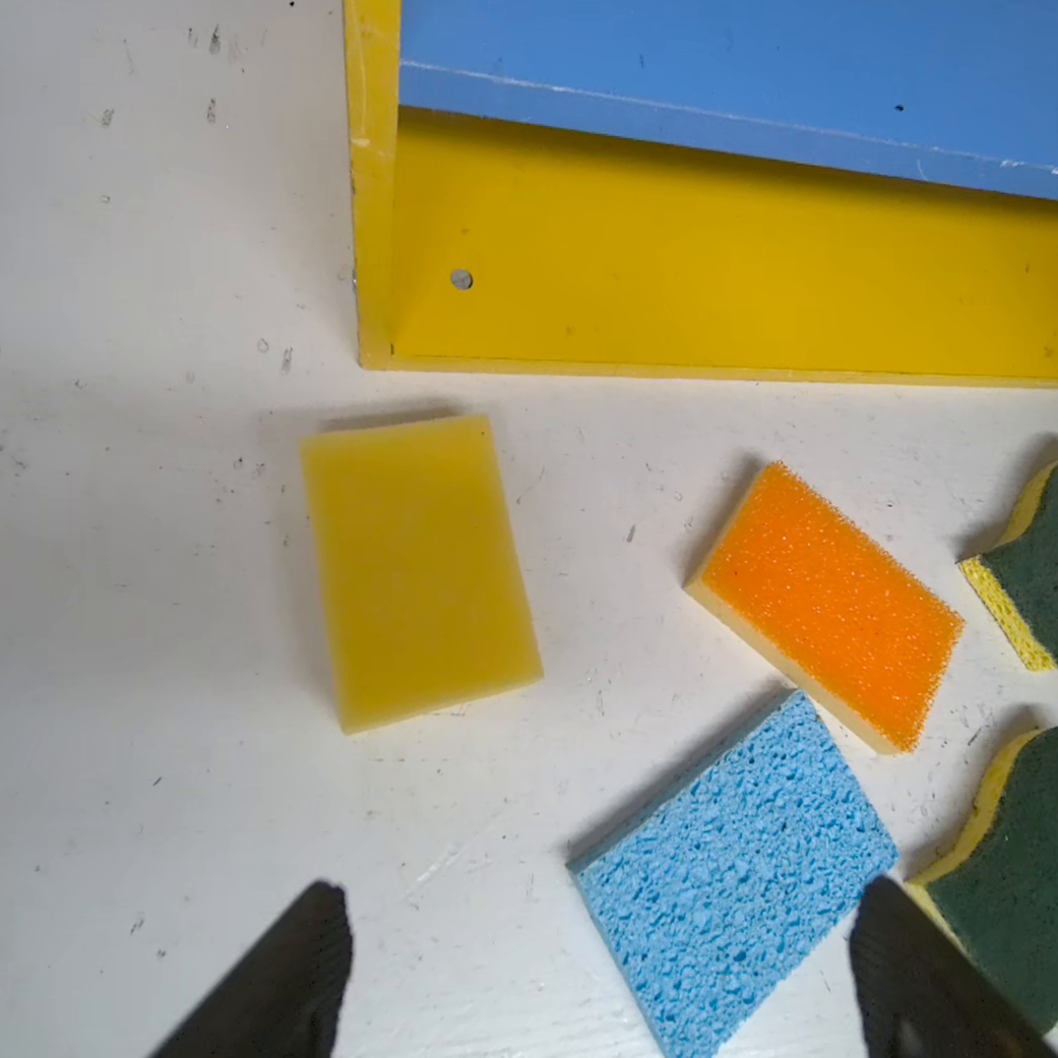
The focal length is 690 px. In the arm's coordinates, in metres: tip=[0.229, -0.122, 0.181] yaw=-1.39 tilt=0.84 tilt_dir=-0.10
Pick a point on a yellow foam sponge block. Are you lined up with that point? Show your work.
Yellow foam sponge block: pixel (428, 615)
Going straight down, the gripper lands at: (448, 825)
Gap right in the picture ≈ -0.013 m
Gap up in the picture ≈ 0.065 m
Picture right, in the arm's axes = (cos(yaw), sin(yaw)) = (cos(-1.39), sin(-1.39)) = (0.180, -0.984)
Picture up, in the arm's axes = (-sin(yaw), cos(yaw)) = (0.984, 0.180)
Move = gap right · picture right + gap up · picture up = -0.013 · (0.180, -0.984) + 0.065 · (0.984, 0.180) = (0.062, 0.024) m
New position = tip + move = (0.229, -0.122) + (0.062, 0.024) = (0.291, -0.098) m
Distance to move = √(0.062² + 0.024²) = 0.066 m
Lined up (within 0.02 m)? 0.066 ≥ 0.02, so no
